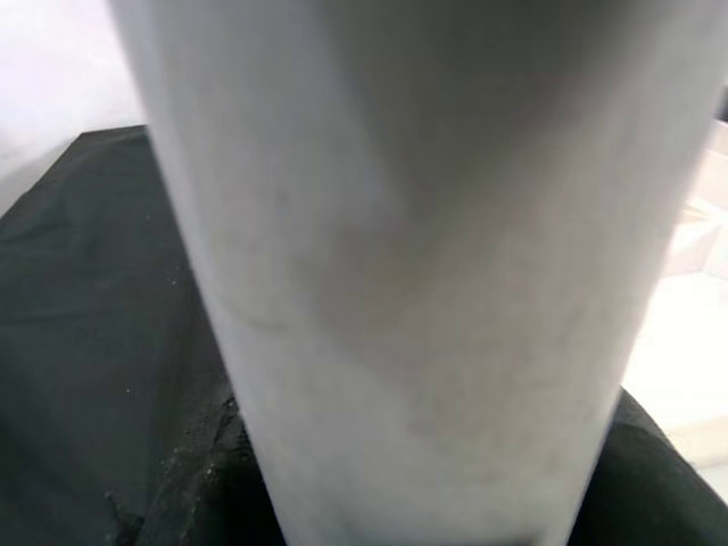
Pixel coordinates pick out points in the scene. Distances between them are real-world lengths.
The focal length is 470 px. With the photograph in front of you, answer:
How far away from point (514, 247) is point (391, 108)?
0.018 meters

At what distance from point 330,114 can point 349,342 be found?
2.4 cm

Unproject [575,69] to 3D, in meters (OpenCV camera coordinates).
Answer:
(0.019, -0.019, 0.042)

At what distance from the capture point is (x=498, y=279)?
1.89 inches

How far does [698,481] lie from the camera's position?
6.1 cm

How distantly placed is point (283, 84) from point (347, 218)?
1.4 centimetres

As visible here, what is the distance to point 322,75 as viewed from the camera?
0.043 metres

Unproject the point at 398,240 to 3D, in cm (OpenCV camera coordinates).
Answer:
(0.3, -0.3, 4.7)

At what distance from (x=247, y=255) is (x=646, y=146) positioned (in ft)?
0.146

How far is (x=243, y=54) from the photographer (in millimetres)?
45

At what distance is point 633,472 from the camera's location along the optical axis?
0.062 metres

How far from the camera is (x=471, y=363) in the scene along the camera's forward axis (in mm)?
52

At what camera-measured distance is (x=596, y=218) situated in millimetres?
48

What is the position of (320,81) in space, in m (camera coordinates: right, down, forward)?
(-0.004, -0.018, 0.043)

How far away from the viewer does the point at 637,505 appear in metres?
0.060

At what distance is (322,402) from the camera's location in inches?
2.21
